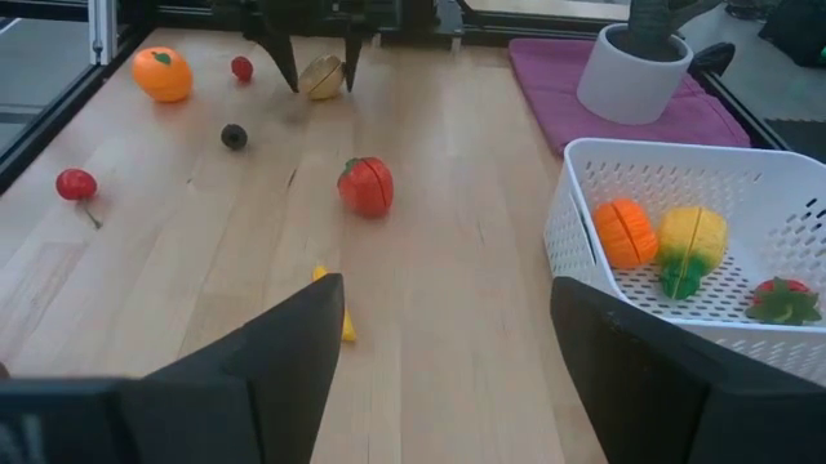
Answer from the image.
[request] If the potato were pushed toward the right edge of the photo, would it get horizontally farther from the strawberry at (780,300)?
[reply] no
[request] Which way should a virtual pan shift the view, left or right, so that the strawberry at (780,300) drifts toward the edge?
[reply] left
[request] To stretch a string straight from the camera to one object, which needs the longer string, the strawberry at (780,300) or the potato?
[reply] the potato
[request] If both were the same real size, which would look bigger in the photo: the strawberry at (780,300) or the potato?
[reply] the strawberry
